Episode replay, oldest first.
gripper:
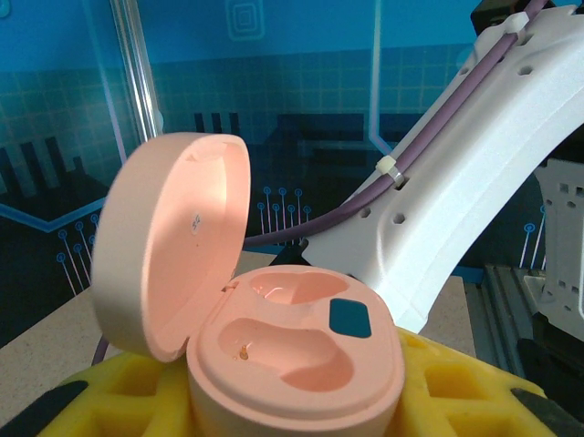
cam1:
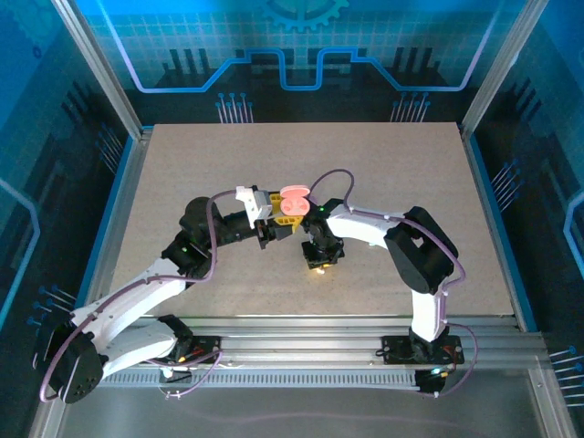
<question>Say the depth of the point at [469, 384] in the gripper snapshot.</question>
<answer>About 64 mm from the camera.</answer>
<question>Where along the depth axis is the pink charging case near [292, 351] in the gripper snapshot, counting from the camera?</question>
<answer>64 mm, roughly.</answer>
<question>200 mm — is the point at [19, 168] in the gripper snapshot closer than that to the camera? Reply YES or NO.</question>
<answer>NO.</answer>
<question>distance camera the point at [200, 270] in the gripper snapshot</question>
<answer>Somewhere near 84 mm.</answer>
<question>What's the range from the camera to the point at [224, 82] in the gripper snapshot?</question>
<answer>721 mm or so.</answer>
